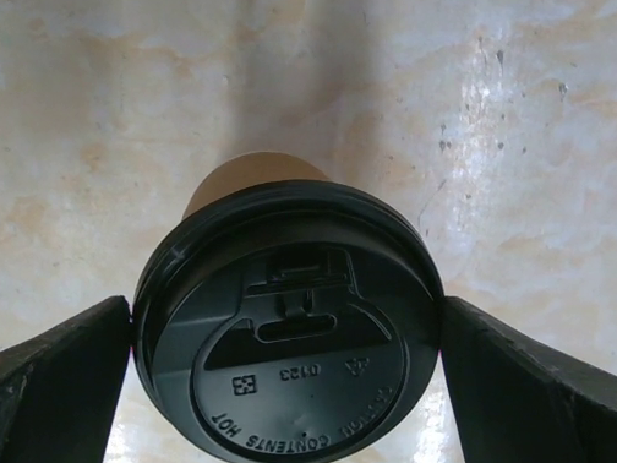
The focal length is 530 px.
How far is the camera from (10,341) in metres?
0.287

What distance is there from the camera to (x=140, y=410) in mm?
300

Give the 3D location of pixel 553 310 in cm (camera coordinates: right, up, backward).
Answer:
(11.9, -3.8, -25.8)

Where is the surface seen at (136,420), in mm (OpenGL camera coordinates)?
(-100, -109, -303)

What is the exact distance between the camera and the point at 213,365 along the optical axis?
0.431 ft

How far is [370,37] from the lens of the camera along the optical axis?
8.51 inches

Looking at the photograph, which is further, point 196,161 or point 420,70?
point 196,161

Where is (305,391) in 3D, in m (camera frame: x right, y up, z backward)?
(-0.001, -0.042, -0.138)

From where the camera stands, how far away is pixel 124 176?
0.808ft

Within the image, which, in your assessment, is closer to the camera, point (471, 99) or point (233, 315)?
point (233, 315)

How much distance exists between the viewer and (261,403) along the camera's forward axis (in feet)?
0.449

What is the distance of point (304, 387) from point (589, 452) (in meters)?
0.076

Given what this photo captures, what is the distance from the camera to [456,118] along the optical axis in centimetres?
22.6

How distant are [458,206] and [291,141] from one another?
0.265 ft

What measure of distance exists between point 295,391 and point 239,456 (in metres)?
0.024

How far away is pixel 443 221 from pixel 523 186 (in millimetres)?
37

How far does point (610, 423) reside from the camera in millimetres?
69

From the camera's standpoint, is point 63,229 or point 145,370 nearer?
point 145,370

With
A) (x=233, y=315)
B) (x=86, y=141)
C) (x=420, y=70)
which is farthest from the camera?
(x=86, y=141)

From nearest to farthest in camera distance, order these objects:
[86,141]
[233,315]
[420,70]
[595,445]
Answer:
[595,445] < [233,315] < [420,70] < [86,141]

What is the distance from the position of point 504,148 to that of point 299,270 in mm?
141

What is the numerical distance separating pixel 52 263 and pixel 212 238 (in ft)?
0.568

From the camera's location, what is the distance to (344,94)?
22.6 cm
